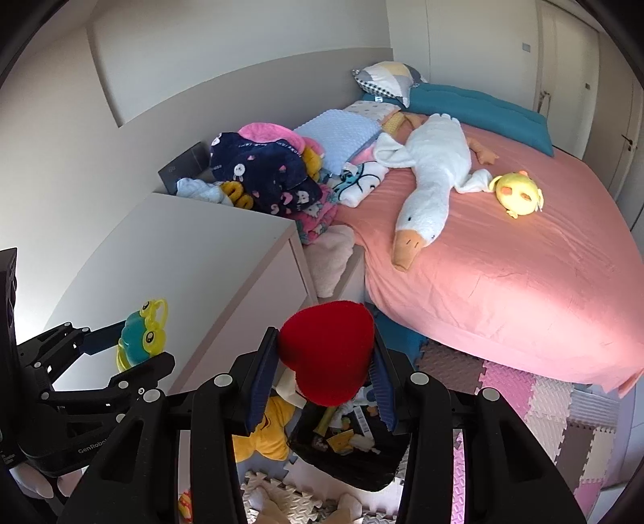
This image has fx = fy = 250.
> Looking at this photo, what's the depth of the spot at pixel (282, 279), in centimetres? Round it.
38 centimetres
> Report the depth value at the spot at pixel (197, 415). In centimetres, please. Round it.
6 centimetres
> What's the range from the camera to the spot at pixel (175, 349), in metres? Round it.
0.25 metres
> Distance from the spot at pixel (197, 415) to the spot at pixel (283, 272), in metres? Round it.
0.32 metres
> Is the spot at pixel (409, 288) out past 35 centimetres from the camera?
Yes
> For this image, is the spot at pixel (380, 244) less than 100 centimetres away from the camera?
Yes
